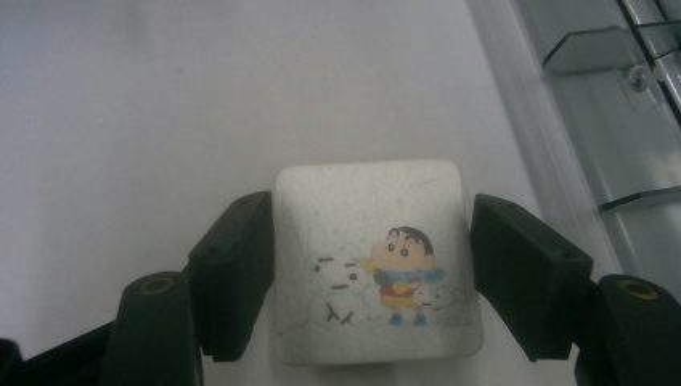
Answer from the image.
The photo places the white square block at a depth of 8 centimetres.
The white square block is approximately 5 centimetres in width.
